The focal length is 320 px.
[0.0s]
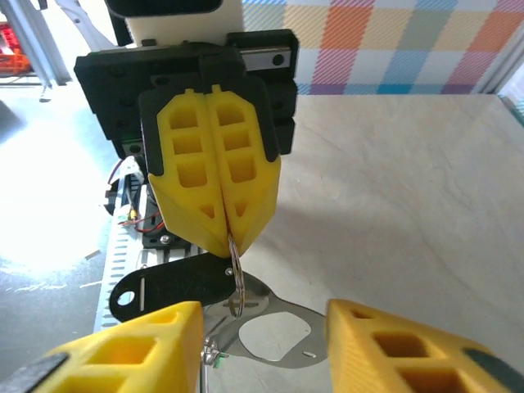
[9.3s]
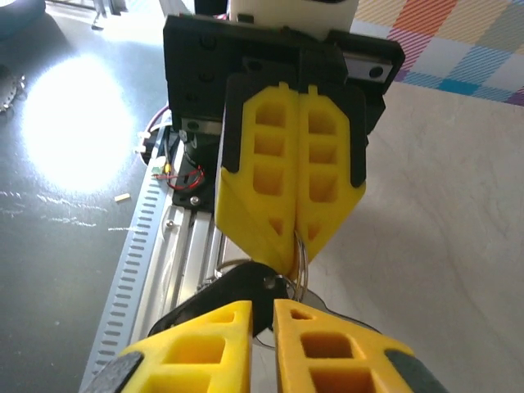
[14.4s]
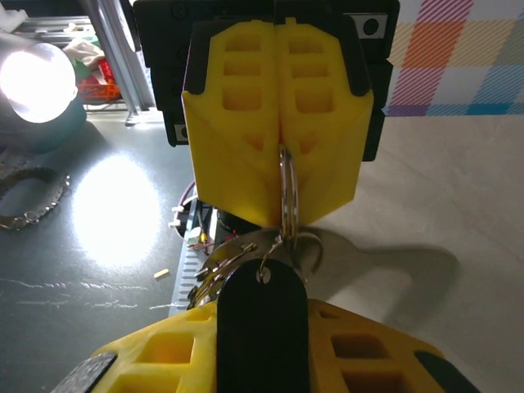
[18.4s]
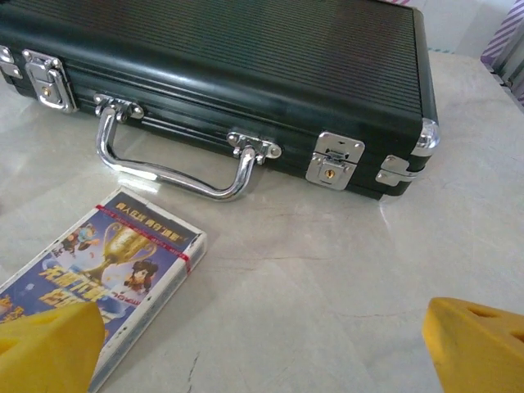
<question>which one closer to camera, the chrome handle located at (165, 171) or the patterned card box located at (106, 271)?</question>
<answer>The patterned card box</answer>
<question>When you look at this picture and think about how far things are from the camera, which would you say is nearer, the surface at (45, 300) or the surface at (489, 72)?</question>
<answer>The surface at (45, 300)</answer>
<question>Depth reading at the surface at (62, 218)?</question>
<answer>Around 185 millimetres</answer>
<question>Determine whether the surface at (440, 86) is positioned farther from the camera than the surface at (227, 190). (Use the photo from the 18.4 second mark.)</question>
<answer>Yes</answer>
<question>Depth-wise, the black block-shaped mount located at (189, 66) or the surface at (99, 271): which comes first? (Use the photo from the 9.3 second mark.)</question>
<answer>The black block-shaped mount located at (189, 66)</answer>
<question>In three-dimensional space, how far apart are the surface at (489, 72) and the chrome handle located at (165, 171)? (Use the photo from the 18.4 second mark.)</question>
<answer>Around 411 millimetres</answer>
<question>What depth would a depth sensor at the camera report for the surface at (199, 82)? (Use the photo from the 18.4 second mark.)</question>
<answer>Around 185 millimetres</answer>
